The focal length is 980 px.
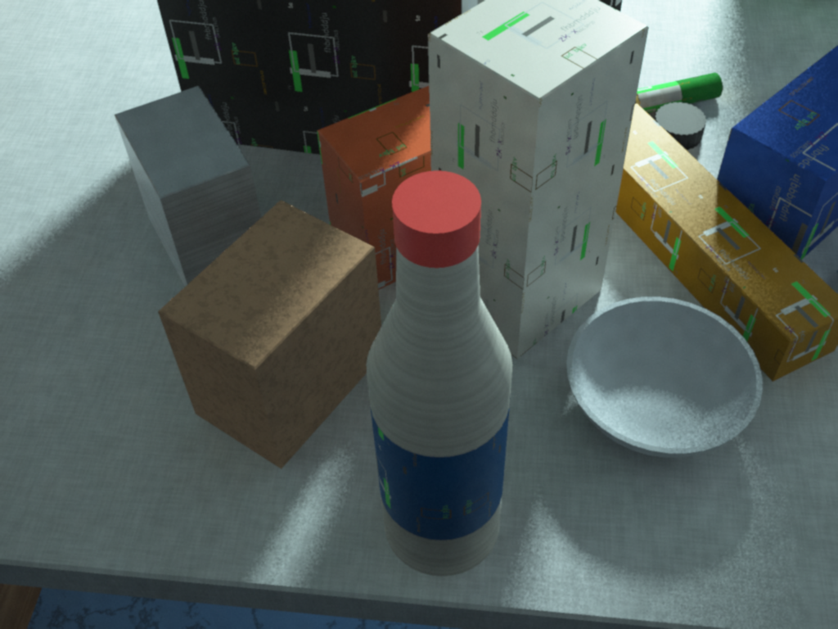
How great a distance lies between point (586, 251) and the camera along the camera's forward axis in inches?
21.83

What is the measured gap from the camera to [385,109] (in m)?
0.573

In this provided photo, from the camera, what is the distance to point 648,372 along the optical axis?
1.838 ft

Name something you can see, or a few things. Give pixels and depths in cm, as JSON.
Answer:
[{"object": "box", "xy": [537, 147], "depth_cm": 44.8}]

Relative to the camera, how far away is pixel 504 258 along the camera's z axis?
52.0 cm

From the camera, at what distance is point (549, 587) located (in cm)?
48.5

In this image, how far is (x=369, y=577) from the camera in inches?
19.30

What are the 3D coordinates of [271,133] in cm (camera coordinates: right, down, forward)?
(-10.3, -12.7, 68.4)

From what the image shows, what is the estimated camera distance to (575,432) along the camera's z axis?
1.775 feet

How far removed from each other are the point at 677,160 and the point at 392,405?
32.1cm

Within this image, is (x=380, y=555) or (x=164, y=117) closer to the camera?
(x=380, y=555)

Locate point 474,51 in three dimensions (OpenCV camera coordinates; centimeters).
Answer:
(2.5, -12.1, 44.9)

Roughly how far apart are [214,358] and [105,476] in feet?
0.359

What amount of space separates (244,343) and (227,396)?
49 millimetres

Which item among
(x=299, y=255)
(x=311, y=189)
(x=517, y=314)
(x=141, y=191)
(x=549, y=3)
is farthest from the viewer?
(x=311, y=189)

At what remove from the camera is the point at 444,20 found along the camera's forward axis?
1.913 ft

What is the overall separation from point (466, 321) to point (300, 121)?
1.152 ft
